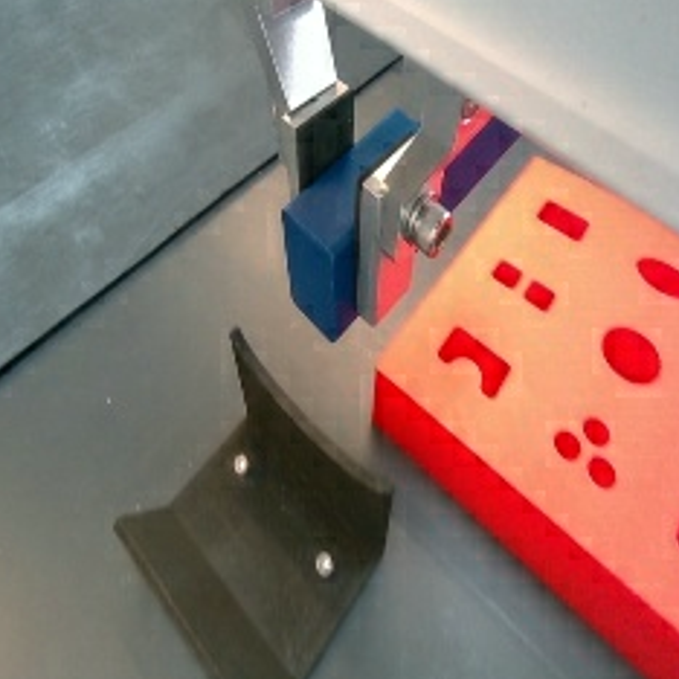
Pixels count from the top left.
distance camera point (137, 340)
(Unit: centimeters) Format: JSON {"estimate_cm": 36.6}
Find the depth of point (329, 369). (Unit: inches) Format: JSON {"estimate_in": 13.8}
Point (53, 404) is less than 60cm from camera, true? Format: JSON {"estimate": true}
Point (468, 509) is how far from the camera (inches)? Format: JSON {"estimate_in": 11.6}
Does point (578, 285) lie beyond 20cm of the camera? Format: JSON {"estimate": true}
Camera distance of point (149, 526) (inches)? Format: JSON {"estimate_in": 10.4}
